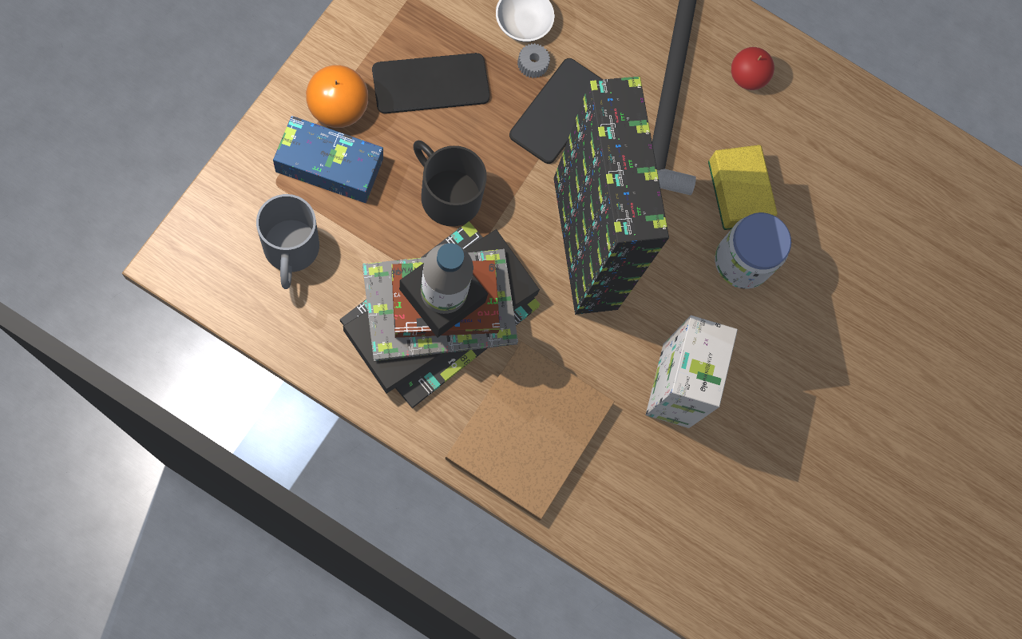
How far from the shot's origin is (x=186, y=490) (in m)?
2.42

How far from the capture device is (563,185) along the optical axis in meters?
1.62

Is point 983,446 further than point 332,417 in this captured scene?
No

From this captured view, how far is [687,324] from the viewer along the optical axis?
4.896ft

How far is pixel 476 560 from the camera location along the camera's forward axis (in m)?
2.45

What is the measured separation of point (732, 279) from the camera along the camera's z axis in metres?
1.65

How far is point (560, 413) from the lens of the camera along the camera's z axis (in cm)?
157.7

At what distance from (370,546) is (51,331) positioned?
1441 mm

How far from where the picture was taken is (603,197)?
138.8 cm

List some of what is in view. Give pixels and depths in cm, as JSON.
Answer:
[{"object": "jar", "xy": [753, 250], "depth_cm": 158.1}, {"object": "mug", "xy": [288, 231], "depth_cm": 161.9}]

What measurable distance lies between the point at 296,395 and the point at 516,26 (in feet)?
3.45

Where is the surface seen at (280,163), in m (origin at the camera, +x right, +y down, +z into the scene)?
(-0.302, -0.205, 1.602)

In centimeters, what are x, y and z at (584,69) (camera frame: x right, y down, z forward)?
(10.3, -35.2, 171.9)

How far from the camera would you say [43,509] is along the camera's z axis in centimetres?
238.7

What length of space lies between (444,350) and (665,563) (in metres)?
0.39

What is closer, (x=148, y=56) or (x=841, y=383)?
(x=841, y=383)

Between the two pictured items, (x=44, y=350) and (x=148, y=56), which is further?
(x=148, y=56)

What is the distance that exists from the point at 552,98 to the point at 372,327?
42.4 cm
